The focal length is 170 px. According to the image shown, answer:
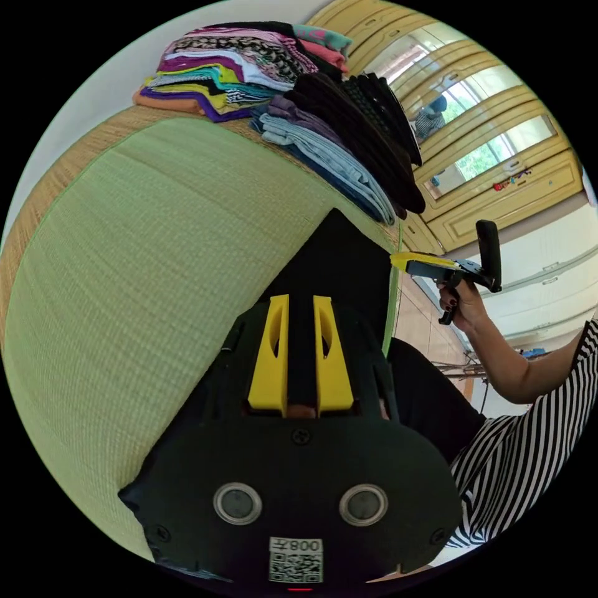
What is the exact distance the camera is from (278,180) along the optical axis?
284 millimetres

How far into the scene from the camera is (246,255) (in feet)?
0.744

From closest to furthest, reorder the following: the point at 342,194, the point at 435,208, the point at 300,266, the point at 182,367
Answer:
the point at 182,367, the point at 300,266, the point at 342,194, the point at 435,208

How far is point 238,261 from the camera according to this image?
220 mm

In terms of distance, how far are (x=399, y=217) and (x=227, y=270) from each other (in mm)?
432

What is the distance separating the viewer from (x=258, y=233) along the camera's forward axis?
242 mm

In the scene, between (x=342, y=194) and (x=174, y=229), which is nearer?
(x=174, y=229)

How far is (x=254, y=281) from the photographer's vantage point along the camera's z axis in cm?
22.4

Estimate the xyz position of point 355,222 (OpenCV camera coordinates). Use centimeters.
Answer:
(11.7, -18.2, 34.9)

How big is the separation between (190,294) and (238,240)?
9.8cm

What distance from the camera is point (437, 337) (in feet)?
5.653

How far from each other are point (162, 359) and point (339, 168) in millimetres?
461

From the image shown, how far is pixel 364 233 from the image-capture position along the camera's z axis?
13.84 inches

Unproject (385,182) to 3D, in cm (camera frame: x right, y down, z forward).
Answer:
(18.8, -28.0, 31.5)

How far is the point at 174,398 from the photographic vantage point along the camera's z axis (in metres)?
0.151

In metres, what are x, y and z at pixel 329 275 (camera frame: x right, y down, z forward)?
(0.043, -0.050, 0.277)

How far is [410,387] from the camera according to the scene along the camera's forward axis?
258 mm

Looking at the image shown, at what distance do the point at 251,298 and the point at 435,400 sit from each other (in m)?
0.375

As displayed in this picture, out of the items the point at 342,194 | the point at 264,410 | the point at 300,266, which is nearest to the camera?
the point at 264,410

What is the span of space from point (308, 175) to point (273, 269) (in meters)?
0.256

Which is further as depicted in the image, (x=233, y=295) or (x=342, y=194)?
(x=342, y=194)

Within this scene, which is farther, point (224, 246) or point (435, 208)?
point (435, 208)

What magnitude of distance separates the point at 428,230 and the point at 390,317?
130.3 centimetres
